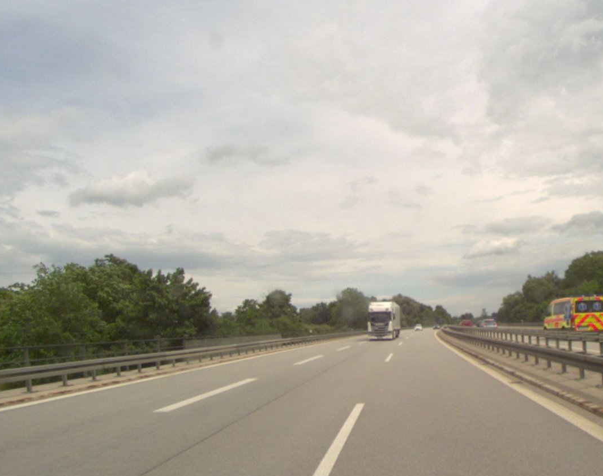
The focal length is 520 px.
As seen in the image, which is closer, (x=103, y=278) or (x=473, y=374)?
(x=473, y=374)

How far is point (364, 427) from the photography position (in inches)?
314

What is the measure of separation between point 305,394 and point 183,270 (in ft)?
141

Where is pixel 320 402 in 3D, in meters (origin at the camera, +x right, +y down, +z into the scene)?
(0.43, 3.55, 10.91)

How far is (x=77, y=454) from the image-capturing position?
7531 mm

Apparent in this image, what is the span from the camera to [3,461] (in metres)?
7.47

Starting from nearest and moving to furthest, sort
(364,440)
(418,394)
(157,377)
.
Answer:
(364,440)
(418,394)
(157,377)

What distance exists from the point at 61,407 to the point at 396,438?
8334mm

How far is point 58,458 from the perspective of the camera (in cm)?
739

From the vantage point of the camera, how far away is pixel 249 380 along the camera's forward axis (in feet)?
53.4

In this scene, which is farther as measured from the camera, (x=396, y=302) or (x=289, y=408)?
(x=396, y=302)

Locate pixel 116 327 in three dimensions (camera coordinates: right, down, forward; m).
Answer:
(-15.57, 8.23, 49.29)

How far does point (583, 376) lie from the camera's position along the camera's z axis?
386 inches

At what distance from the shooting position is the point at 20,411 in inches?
486

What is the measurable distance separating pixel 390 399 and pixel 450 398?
4.33 feet

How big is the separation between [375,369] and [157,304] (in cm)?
3467

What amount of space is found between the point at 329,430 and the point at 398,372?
9.12 metres

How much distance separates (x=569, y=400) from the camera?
28.2 ft

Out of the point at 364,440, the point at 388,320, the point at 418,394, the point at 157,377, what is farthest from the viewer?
the point at 388,320

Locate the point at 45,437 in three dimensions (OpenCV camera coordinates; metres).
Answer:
(-3.97, 3.23, 8.86)

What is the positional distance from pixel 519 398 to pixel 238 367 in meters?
14.1

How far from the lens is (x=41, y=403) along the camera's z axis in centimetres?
1313
